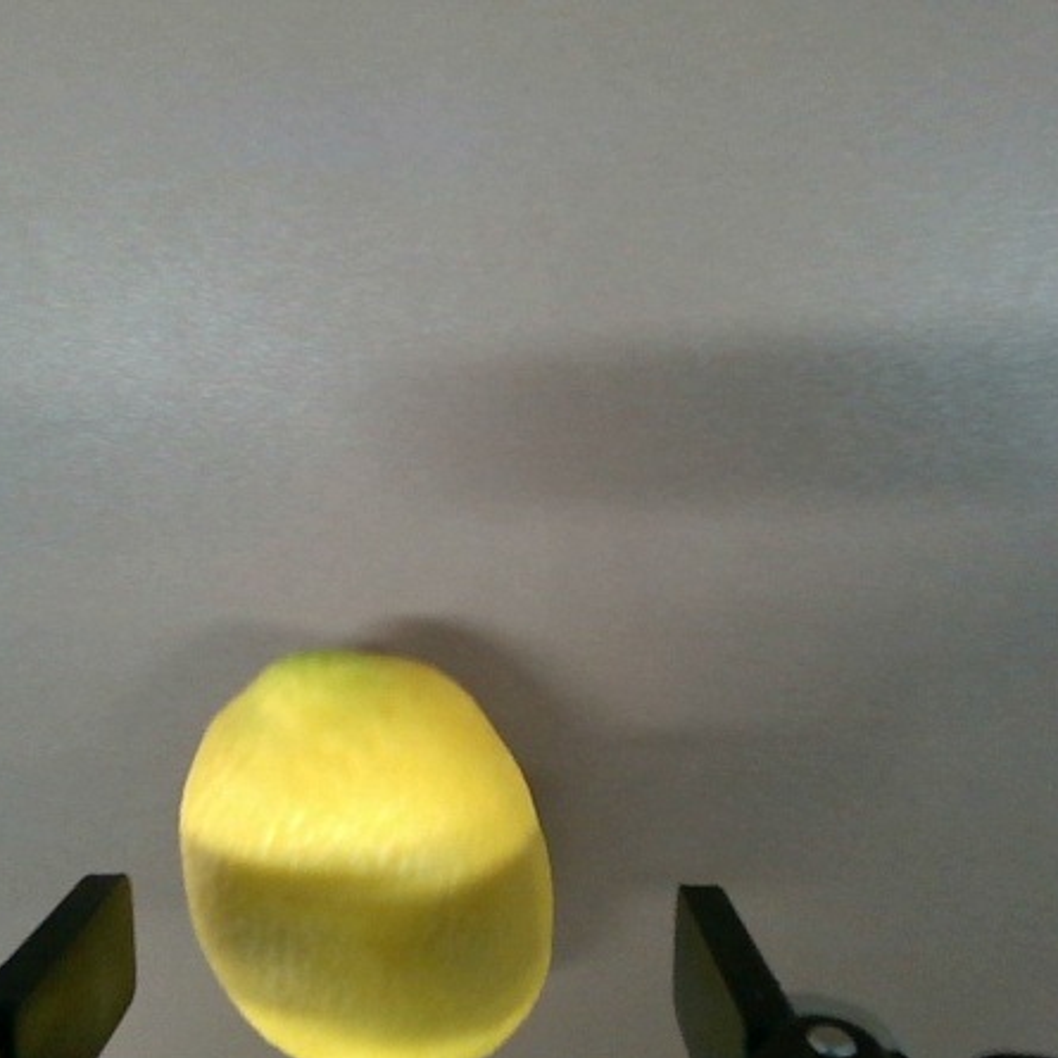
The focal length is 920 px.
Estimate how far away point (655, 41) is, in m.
0.17
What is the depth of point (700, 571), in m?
0.19
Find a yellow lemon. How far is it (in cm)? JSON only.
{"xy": [369, 873], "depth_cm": 14.2}
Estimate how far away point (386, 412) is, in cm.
18.6
